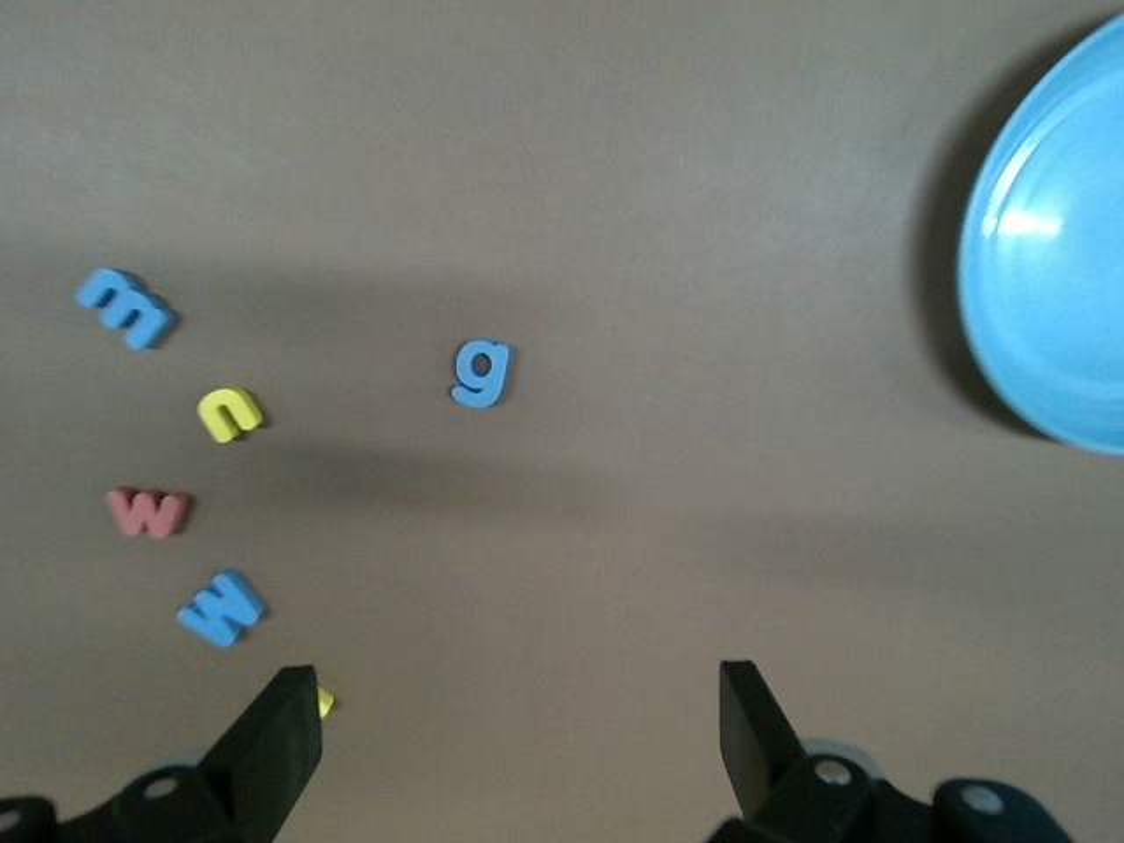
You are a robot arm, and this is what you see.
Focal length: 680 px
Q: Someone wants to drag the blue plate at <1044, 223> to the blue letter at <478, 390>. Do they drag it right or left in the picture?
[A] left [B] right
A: A
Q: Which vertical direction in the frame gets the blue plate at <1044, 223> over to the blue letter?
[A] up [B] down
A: B
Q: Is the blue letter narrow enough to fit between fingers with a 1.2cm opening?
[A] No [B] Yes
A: A
